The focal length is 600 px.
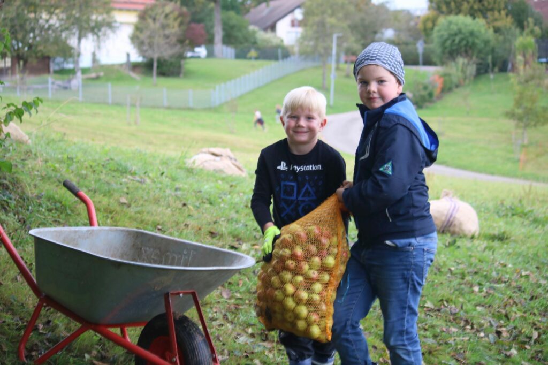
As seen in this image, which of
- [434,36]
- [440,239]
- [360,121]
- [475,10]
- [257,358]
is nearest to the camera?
[257,358]

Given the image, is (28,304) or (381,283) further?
(28,304)

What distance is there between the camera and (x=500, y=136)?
30781mm

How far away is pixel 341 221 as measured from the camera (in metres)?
2.96

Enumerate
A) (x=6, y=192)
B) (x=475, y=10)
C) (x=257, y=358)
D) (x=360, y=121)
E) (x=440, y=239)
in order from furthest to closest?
(x=475, y=10) > (x=360, y=121) > (x=440, y=239) > (x=6, y=192) > (x=257, y=358)

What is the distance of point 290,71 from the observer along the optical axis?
191ft

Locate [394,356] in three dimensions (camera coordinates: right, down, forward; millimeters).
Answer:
(573, 829, 2855)

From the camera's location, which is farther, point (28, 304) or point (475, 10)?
point (475, 10)

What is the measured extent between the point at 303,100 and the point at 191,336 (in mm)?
1294

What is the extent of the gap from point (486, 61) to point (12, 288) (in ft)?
170

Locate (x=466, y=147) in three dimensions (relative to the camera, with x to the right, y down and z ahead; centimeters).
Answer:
(876, -160, 2723)

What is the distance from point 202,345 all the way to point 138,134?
724 inches

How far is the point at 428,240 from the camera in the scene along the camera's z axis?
2.81m

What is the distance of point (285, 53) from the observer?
219 ft

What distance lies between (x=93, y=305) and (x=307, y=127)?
1368 mm

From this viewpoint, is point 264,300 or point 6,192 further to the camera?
point 6,192

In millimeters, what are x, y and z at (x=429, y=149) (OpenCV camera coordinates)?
(727, -156, 2789)

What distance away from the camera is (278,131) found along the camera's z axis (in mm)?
30359

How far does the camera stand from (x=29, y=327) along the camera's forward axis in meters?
3.03

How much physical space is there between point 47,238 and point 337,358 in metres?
2.16

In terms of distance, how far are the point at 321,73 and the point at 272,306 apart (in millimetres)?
56702

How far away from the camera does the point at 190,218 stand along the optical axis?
6008mm

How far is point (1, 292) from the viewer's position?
396 centimetres
